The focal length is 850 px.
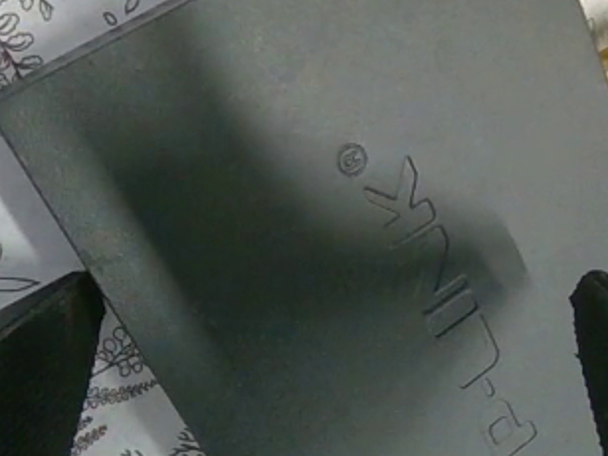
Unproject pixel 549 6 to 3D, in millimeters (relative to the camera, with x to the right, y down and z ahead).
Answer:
(45, -40, 151)

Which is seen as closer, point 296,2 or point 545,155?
point 296,2

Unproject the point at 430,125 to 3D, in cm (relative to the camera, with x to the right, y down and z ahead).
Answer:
(2.2, -1.8, 14.6)

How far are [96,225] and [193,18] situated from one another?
34mm

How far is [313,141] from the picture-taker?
13.9cm

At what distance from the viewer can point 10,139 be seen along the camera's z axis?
0.122 meters

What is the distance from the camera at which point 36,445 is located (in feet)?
0.408

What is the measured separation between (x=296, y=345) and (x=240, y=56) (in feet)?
0.160

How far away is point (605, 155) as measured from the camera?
6.35 inches

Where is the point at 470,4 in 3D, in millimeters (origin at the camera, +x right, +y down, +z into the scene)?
(29, -39, 145)

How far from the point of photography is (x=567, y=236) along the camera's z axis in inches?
6.37

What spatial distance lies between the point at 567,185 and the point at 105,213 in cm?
8.5

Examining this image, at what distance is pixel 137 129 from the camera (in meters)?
0.128

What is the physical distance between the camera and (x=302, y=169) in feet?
0.456

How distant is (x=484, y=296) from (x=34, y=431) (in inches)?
3.16

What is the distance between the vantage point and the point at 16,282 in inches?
5.93

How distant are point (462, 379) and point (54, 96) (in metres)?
0.088

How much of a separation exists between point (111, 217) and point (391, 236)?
48mm

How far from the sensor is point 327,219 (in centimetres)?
14.2

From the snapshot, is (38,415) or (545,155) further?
(545,155)

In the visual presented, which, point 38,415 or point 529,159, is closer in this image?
point 38,415
